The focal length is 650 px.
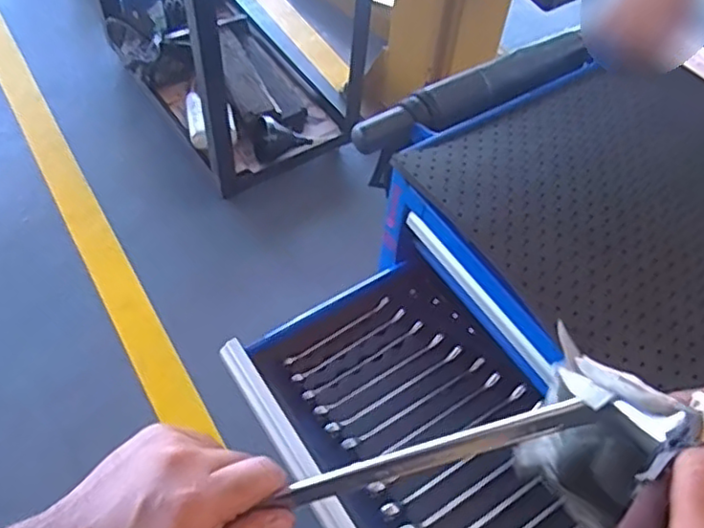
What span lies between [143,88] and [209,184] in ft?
1.475

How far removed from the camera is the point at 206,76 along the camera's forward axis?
5.155ft

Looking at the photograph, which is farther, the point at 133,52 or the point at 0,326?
the point at 133,52

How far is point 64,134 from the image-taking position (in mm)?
2165

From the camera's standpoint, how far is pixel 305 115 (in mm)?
2138

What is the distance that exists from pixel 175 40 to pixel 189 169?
22.97 inches

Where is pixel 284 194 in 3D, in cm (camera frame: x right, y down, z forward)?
(-20.8, -21.4, 200.3)

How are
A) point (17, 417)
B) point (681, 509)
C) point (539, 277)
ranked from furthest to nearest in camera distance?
point (17, 417) > point (539, 277) > point (681, 509)

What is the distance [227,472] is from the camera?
327mm

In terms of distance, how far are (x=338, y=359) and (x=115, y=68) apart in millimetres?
1890

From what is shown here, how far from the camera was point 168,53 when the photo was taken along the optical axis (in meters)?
2.274

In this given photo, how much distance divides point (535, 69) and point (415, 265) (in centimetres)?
32.5

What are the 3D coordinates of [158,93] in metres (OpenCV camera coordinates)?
(-0.622, -0.548, 2.089)

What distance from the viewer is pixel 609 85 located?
815mm

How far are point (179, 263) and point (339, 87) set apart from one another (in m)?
0.944

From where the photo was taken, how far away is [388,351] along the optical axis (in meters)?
0.756

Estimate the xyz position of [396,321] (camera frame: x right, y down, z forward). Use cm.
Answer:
(5.3, 6.9, 77.4)

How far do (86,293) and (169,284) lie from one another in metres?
0.235

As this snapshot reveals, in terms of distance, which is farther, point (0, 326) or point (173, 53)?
point (173, 53)

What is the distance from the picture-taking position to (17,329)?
1.823 m

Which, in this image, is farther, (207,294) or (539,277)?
(207,294)

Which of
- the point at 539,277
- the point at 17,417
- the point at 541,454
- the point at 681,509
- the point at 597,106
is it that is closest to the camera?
the point at 681,509

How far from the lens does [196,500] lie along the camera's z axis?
314mm
